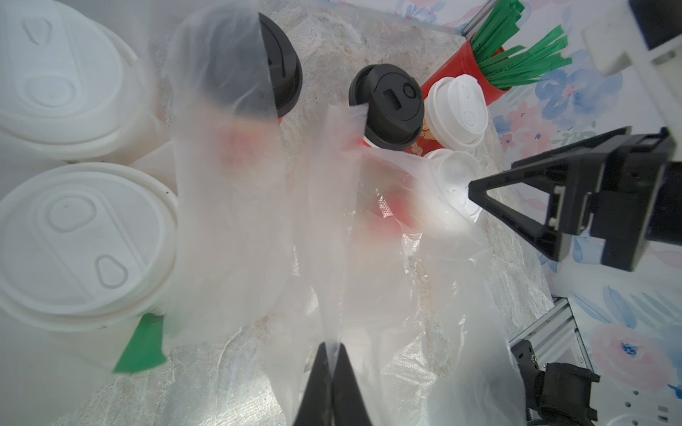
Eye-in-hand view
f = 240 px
<question>Guess how far pixel x=591, y=12 is from the lens.
(A) 10 in
(B) 19 in</question>
<answer>B</answer>
<question>Please tell me whether pixel x=364, y=95 or pixel x=73, y=52 is farther from the camera.
(A) pixel x=364, y=95
(B) pixel x=73, y=52</question>
<answer>A</answer>
<question>Next: pixel x=311, y=382 or pixel x=515, y=376, which is closer to the camera?
(A) pixel x=311, y=382
(B) pixel x=515, y=376</question>
<answer>A</answer>
<question>What is the true 3D distance from pixel x=364, y=95 to pixel x=76, y=40?
(A) 16 in
(B) 8 in
(C) 31 in</question>
<answer>B</answer>
<question>For this image, determine the depth of pixel x=76, y=40.
(A) 3 in
(B) 5 in</question>
<answer>B</answer>
<question>Is pixel x=455, y=137 more distant from the camera than 20 in?
(A) Yes
(B) No</question>
<answer>B</answer>
<question>Using depth, how far is pixel x=73, y=52 from pixel x=311, y=382?
(A) 15 in
(B) 8 in</question>
<answer>B</answer>
<question>In the actual world, pixel x=591, y=12 is how far from pixel x=455, y=137?
(A) 21 in
(B) 39 in
(C) 11 in</question>
<answer>A</answer>
